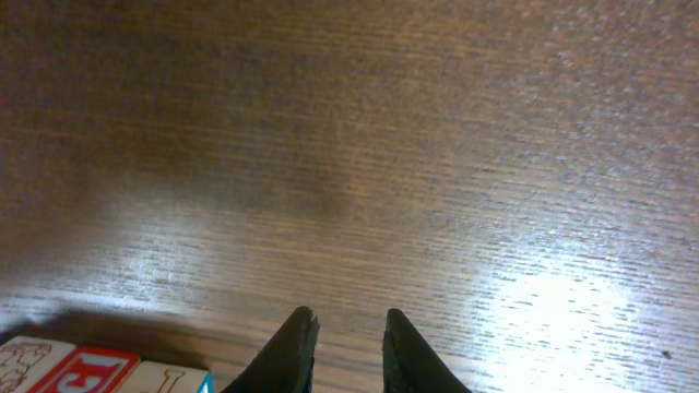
Q1. Tell me the horizontal and vertical moves to align the end effector with the red-printed block at column 91, row 371.
(A) right: 10.4 centimeters / down: 5.4 centimeters
(B) left: 10.4 centimeters / down: 5.4 centimeters
(C) right: 10.4 centimeters / up: 5.4 centimeters
(D) left: 10.4 centimeters / up: 5.4 centimeters
A1. (B) left: 10.4 centimeters / down: 5.4 centimeters

Q2. how far till the fingertips are even with the red-printed block at column 91, row 371
(A) 2.8 centimeters
(B) 4.3 centimeters
(C) 6.6 centimeters
A2. (A) 2.8 centimeters

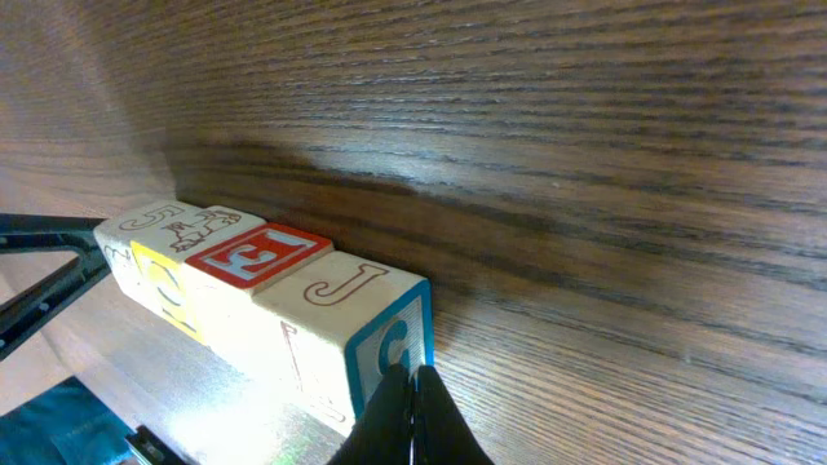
Q3. Tell me the horizontal and vertical moves to align the end effector with the red-printed block at column 256, row 257.
(A) left: 4.0 centimeters / up: 1.9 centimeters
(B) right: 4.0 centimeters / up: 1.9 centimeters
A3. (A) left: 4.0 centimeters / up: 1.9 centimeters

Q4. how far till the fingertips are even with the red-printed block at column 256, row 257
(A) 1.2 centimeters
(B) 5.1 centimeters
(C) 0.6 centimeters
(D) 2.5 centimeters
A4. (D) 2.5 centimeters

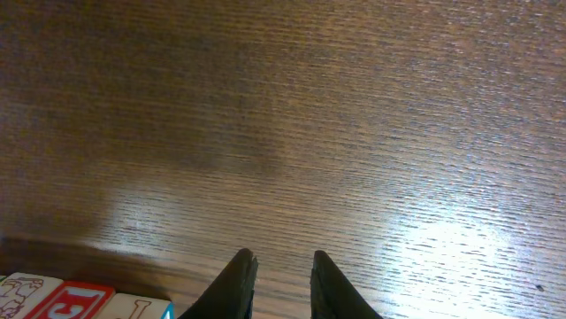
Q5. Tell me the horizontal and vertical moves to align the end effector with the red-printed block at column 75, row 301.
(A) left: 10.3 centimeters / up: 5.4 centimeters
(B) left: 10.3 centimeters / down: 5.4 centimeters
(C) right: 10.3 centimeters / down: 5.4 centimeters
(D) right: 10.3 centimeters / up: 5.4 centimeters
A5. (B) left: 10.3 centimeters / down: 5.4 centimeters

Q6. how far till the fingertips are even with the red-printed block at column 75, row 301
(A) 0.6 centimeters
(B) 2.8 centimeters
(C) 1.3 centimeters
(D) 0.3 centimeters
A6. (B) 2.8 centimeters

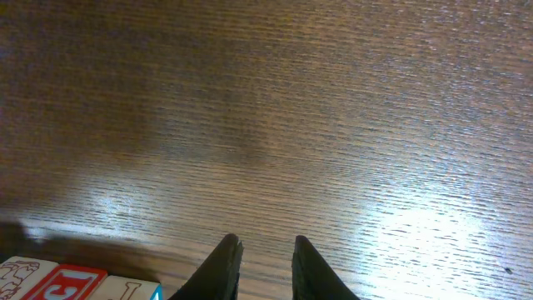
Q7. Tell me the horizontal and vertical moves to align the end effector with the red-printed block at column 71, row 282.
(A) left: 10.3 centimeters / up: 5.3 centimeters
(B) left: 10.3 centimeters / down: 5.3 centimeters
(C) right: 10.3 centimeters / down: 5.3 centimeters
(D) right: 10.3 centimeters / up: 5.3 centimeters
A7. (B) left: 10.3 centimeters / down: 5.3 centimeters

Q8. how far till the fingertips are even with the red-printed block at column 71, row 282
(A) 2.8 centimeters
(B) 1.4 centimeters
A8. (A) 2.8 centimeters

